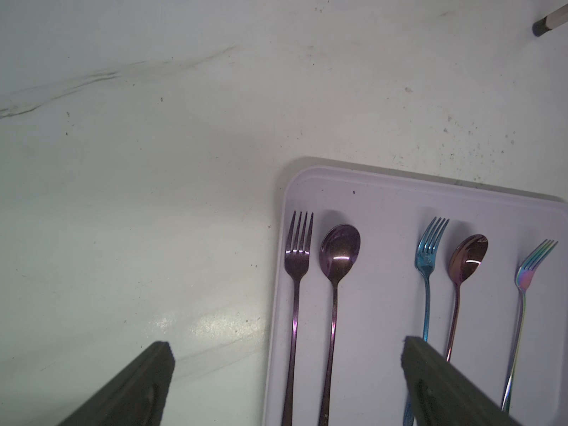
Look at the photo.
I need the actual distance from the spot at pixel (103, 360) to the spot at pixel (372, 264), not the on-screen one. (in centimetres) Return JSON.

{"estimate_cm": 25.9}

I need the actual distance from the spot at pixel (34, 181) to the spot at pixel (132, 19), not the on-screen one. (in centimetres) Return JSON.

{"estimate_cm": 14.7}

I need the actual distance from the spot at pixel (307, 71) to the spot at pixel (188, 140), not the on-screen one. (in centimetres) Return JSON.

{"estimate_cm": 12.9}

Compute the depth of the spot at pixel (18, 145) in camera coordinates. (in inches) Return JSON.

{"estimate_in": 6.8}

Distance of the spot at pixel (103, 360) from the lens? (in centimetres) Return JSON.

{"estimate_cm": 19.2}

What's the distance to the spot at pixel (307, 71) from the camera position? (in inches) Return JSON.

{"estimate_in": 9.1}

